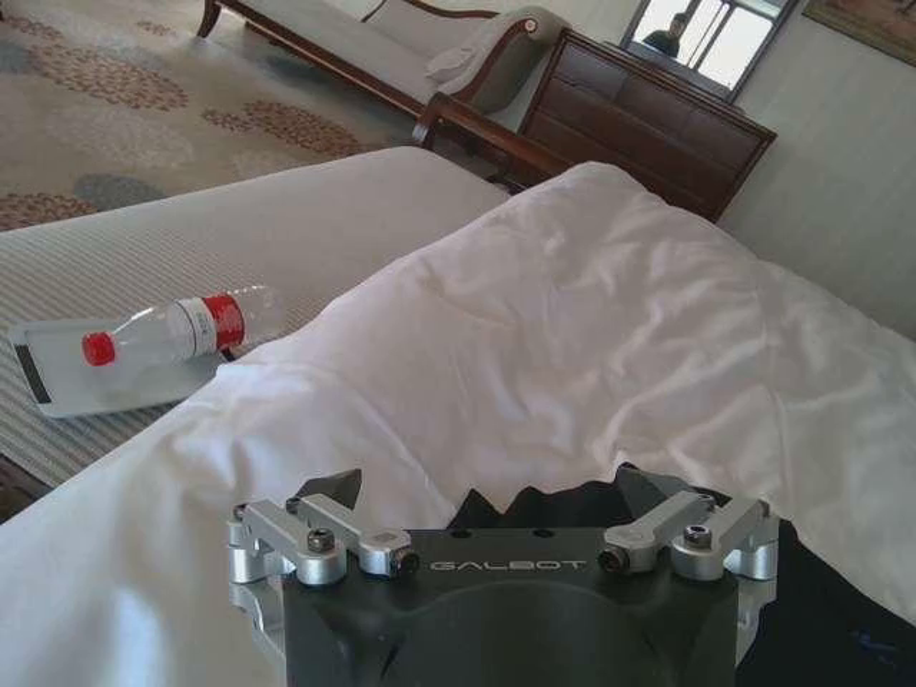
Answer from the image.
Does the width of the bottle exceed 4 cm? Answer yes or no. -> yes
Measure longest side of the bottle. Measure in cm. Digits only. -> 21.5
How far from the white duvet at (590,329) is the bottle at (189,328)? Measure in cm. Digits only. -> 45.0
Say which is more distant from the camera: the black cloth at (825,633) or the bottle. -> bottle
Checking: how far is the white duvet from my camera right now? Measure in cm. Digits only. -> 68.7
